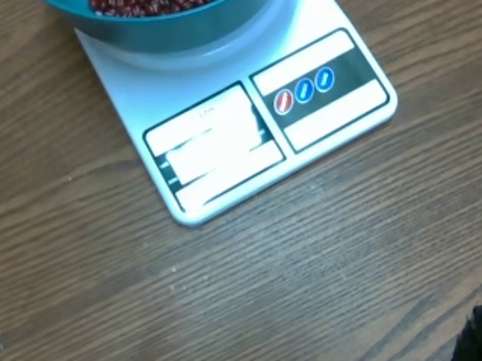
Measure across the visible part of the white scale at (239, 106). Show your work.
Actual span: about 15.1 cm
Edges: (128, 133), (346, 18)
Span in pixels = sqrt((346 - 128)^2 + (133 - 18)^2) = 246 px
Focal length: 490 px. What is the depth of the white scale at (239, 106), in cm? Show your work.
Depth = focal length * actual span / span in pixels = 490 * 15.1 / 246 = 30.1 cm
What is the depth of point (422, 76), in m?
0.313
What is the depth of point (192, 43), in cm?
26.2
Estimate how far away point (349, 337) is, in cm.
27.0
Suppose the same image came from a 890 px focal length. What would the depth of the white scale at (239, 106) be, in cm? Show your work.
Depth = focal length * actual span / span in pixels = 890 * 15.1 / 246 = 54.6 cm
